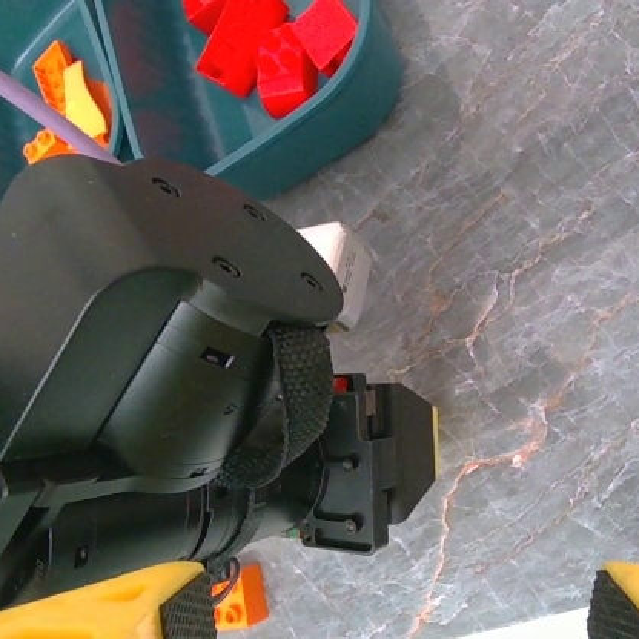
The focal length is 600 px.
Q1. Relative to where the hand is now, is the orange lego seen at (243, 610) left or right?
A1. left

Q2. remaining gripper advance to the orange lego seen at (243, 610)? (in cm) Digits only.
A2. 17.7

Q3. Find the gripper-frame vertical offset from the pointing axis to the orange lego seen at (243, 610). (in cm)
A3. 20.4 down

